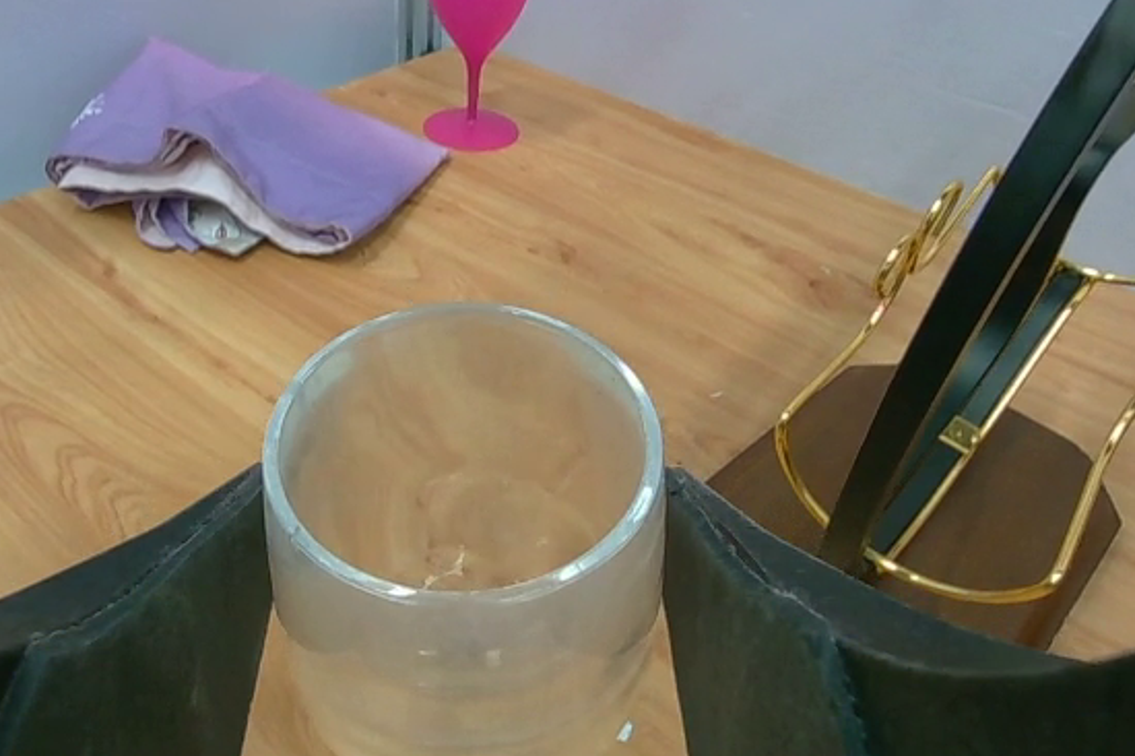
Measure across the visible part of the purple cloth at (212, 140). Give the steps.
Real size ~ 22.1 cm
Opposite edges: (88, 105), (408, 197)
Size in pixels = sqrt((408 - 88)**2 + (197 - 105)**2) = 333 px
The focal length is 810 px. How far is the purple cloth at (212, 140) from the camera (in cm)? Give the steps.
Distance from the camera = focal length * real size / size in pixels = 810 * 22.1 / 333 = 53.8 cm
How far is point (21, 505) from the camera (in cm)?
32.9
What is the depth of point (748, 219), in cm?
56.0
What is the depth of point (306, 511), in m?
0.130
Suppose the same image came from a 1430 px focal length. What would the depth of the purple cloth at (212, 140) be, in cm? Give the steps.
Distance from the camera = focal length * real size / size in pixels = 1430 * 22.1 / 333 = 94.9 cm
